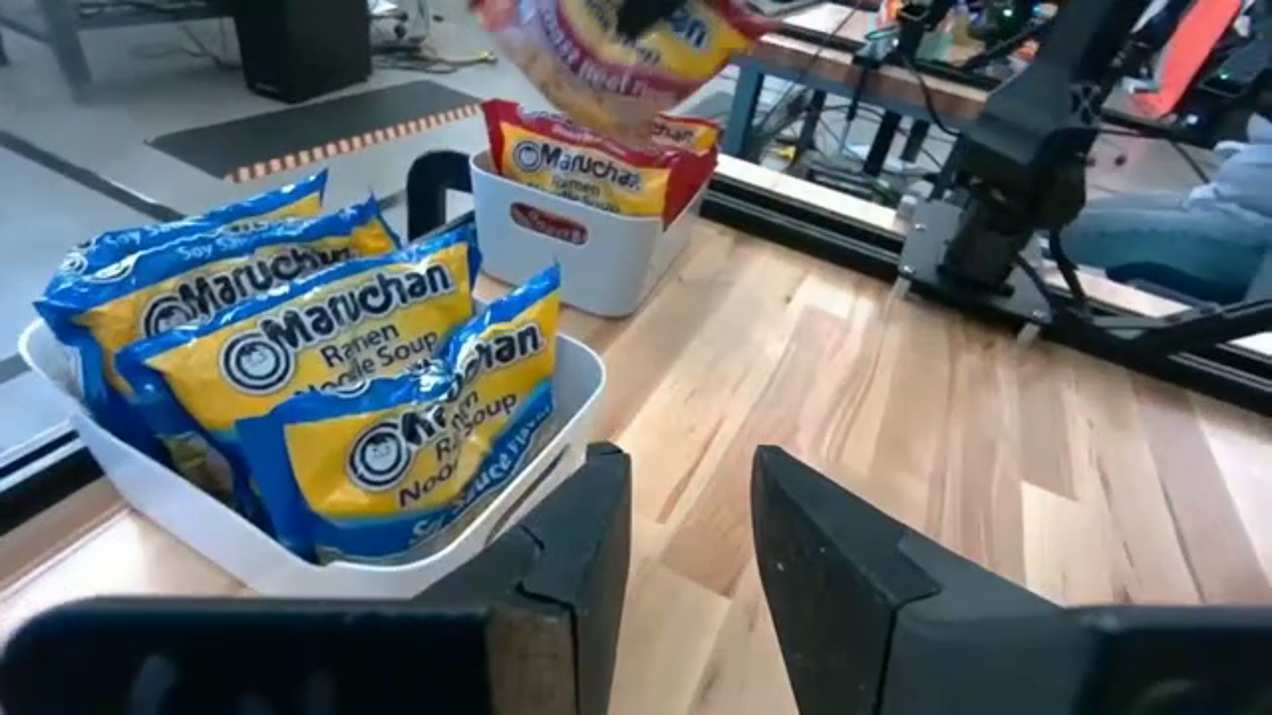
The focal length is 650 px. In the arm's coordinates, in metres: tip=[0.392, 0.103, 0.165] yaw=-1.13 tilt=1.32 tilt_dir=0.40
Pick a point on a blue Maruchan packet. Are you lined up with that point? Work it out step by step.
Blue Maruchan packet: at (382, 463)
Spot straight below the gripper: below the picture
Gap right in the picture ≈ -0.081 m
Gap up in the picture ≈ 0.069 m
Picture right, in the arm's axes = (cos(yaw), sin(yaw)) = (cos(-1.13), sin(-1.13)) = (0.427, -0.904)
Picture up, in the arm's axes = (-sin(yaw), cos(yaw)) = (0.904, 0.427)
Move = gap right × picture right + gap up × picture up = -0.081 × (0.427, -0.904) + 0.069 × (0.904, 0.427) = (0.028, 0.103) m
New position = tip + move = (0.392, 0.103) + (0.028, 0.103) = (0.420, 0.206) m
Distance to move = √(0.028² + 0.103²) = 0.107 m
Lined up (within 0.02 m)? 0.107 ≥ 0.02, so no
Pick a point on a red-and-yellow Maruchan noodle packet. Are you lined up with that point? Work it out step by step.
Red-and-yellow Maruchan noodle packet: at (633, 181)
Spot straight below the gripper: below the picture
Gap right in the picture ≈ -0.007 m
Gap up in the picture ≈ 0.335 m
Picture right, in the arm's axes = (cos(yaw), sin(yaw)) = (cos(-1.13), sin(-1.13)) = (0.427, -0.904)
Picture up, in the arm's axes = (-sin(yaw), cos(yaw)) = (0.904, 0.427)
Move = gap right × picture right + gap up × picture up = -0.007 × (0.427, -0.904) + 0.335 × (0.904, 0.427) = (0.300, 0.149) m
New position = tip + move = (0.392, 0.103) + (0.300, 0.149) = (0.692, 0.252) m
Distance to move = √(0.300² + 0.149²) = 0.335 m
Lined up (within 0.02 m)? 0.335 ≥ 0.02, so no
